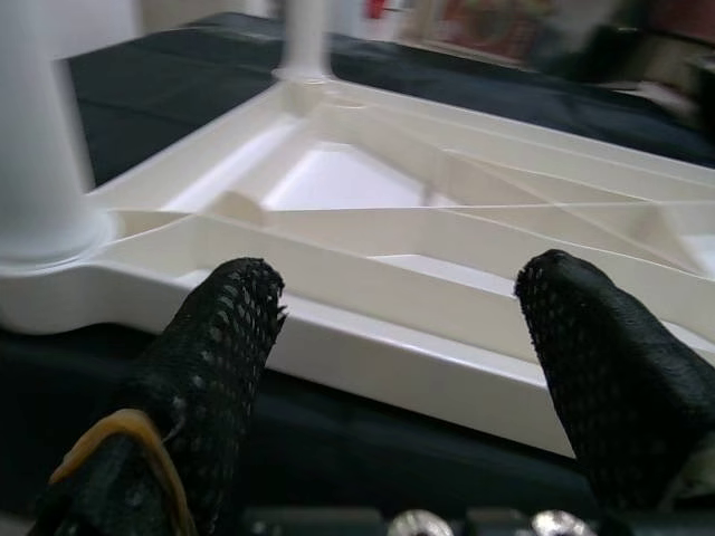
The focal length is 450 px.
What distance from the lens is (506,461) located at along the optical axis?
164 millimetres

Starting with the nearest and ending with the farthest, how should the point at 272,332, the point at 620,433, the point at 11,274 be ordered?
1. the point at 620,433
2. the point at 272,332
3. the point at 11,274

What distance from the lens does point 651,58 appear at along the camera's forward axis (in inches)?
33.61

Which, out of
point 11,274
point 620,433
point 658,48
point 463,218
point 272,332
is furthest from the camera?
point 658,48

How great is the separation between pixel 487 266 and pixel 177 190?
175mm

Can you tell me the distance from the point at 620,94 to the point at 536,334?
0.892m

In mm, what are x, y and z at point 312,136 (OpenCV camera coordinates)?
(-36, -99, 345)

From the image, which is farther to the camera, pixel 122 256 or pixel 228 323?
pixel 122 256

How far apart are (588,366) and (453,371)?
0.086 m

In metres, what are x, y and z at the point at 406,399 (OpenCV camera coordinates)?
(0.018, 0.050, 0.170)

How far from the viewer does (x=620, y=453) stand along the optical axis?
0.211 ft

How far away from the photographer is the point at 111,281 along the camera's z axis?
16.3 centimetres

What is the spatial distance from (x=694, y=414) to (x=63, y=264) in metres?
0.183

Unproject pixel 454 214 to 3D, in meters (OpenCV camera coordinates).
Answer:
(0.048, -0.026, 0.227)

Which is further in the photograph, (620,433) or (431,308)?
(431,308)

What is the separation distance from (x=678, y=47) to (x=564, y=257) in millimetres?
1039

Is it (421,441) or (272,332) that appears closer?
(272,332)

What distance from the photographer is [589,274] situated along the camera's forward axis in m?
0.082

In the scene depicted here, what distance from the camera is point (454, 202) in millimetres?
305

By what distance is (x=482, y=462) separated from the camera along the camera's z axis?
0.162m

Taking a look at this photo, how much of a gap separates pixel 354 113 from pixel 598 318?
0.311 meters

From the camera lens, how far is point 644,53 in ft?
2.788

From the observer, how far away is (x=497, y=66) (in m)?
0.834
